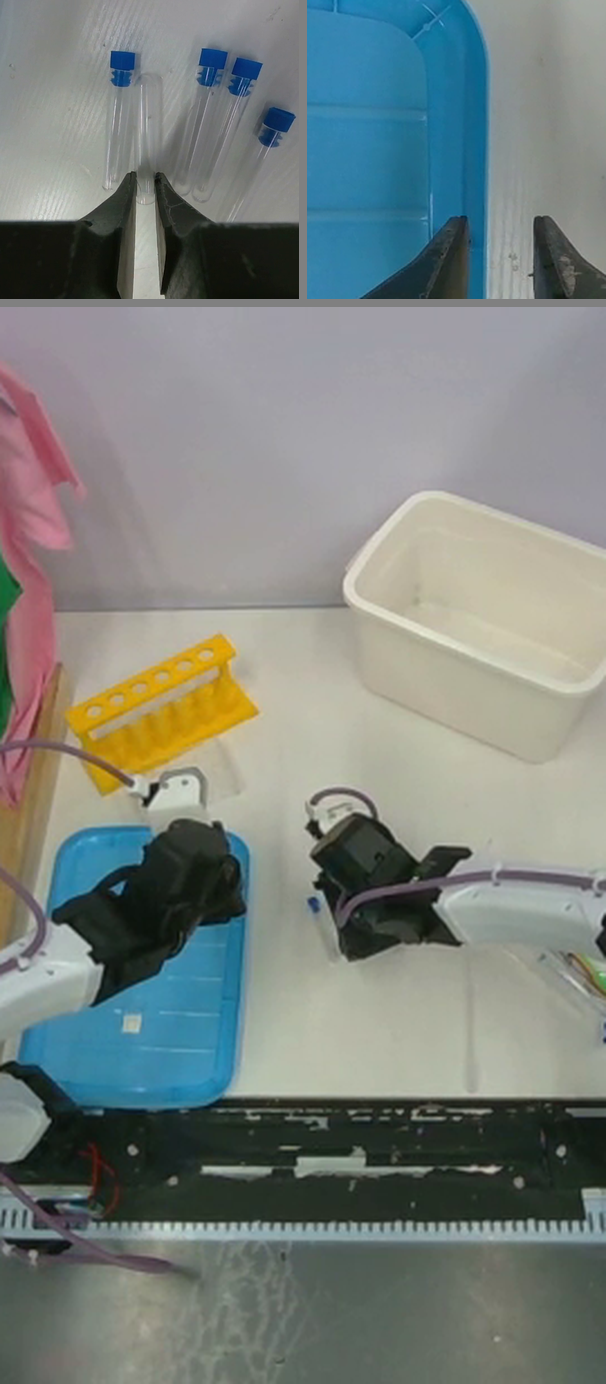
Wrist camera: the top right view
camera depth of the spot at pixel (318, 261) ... 21 cm.
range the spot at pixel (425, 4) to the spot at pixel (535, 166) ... 9 cm.
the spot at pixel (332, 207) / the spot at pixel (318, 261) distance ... 2 cm.
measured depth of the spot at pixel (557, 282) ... 9 cm.
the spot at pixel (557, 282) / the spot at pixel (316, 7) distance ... 16 cm.
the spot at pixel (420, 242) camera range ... 22 cm.
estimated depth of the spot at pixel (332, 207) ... 21 cm.
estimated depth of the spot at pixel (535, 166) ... 23 cm.
